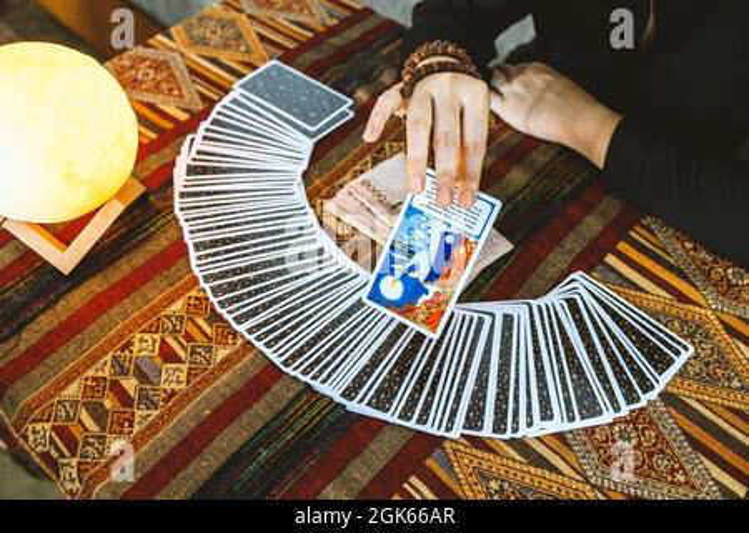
Along whichever side is longest, how long is the card with blue illustration at (430, 259)? Use millimeters. Tell me briefly.
Approximately 115mm.
What's the grasp width for the card with blue illustration at (430, 259)? Use millimeters. Answer in a sentence.
I'd say 67mm.
Let me know the depth of the card with blue illustration at (430, 259). Use millimeters. Answer in a sentence.
The camera is 754mm from the card with blue illustration at (430, 259).
Estimate the distance that separates the fanned tarot card spread at (405, 292) and the card with blue illustration at (430, 259). Use millimeters. Tell me briefly.
About 32mm, straight-line.
